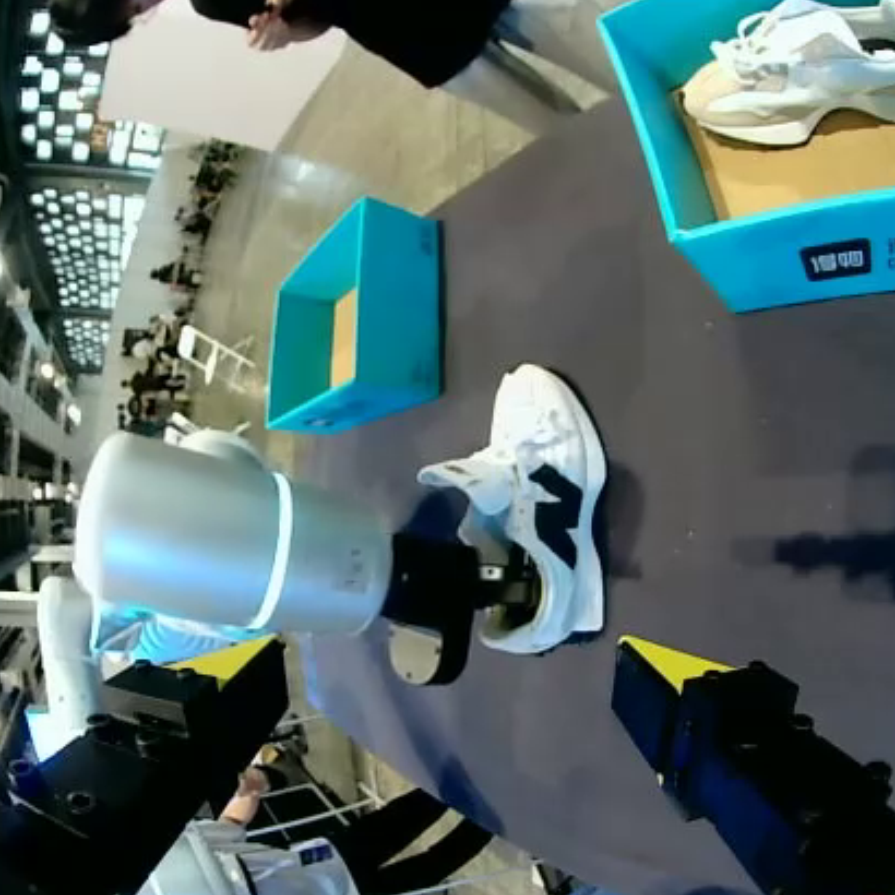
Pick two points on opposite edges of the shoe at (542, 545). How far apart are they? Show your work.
Physical size ≈ 22.4 cm
Endpoints: (493, 419), (577, 632)
Size in the image = √((577 - 493)² + (632 - 419)²) = 229 px
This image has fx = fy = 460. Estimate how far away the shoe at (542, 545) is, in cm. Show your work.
Distance from the camera = focal length · physical size / size in the image = 460 · 22.4 / 229 = 45.0 cm
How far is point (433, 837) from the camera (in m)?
1.89
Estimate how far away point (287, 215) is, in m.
3.85
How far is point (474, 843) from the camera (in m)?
1.27
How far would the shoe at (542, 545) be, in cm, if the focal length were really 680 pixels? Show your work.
Distance from the camera = focal length · physical size / size in the image = 680 · 22.4 / 229 = 66.5 cm
